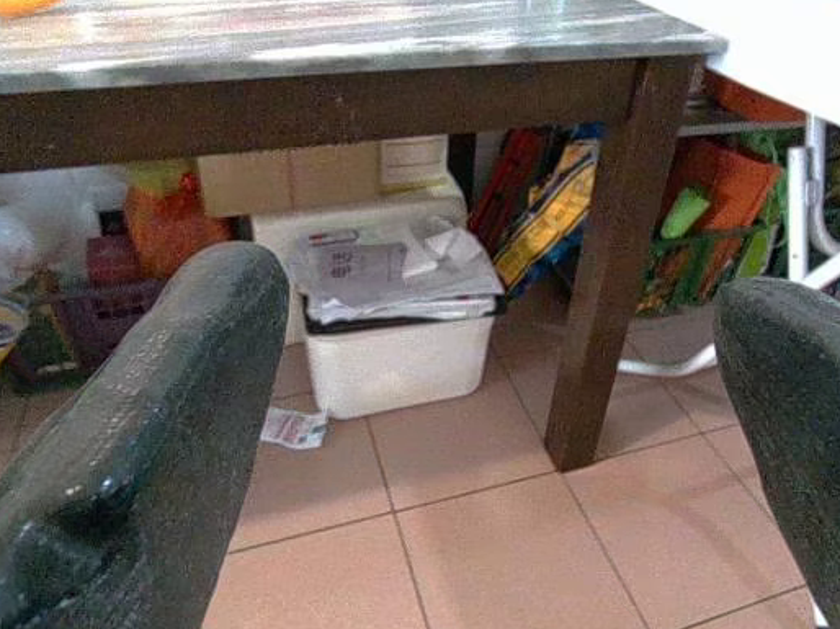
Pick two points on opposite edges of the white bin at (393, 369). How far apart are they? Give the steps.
Actual size ≈ 28.6 cm
Opposite edges: (311, 374), (484, 364)
Size in the image = √((484 - 311)² + (374 - 364)²) = 173 px
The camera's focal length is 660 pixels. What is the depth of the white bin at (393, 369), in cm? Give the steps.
Depth = focal length · actual size / size in the image = 660 · 28.6 / 173 = 109.1 cm
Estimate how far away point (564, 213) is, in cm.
111.0
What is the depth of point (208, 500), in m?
0.072
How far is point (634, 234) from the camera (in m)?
0.796
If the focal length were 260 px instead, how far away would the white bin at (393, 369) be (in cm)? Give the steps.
Depth = focal length · actual size / size in the image = 260 · 28.6 / 173 = 43.0 cm
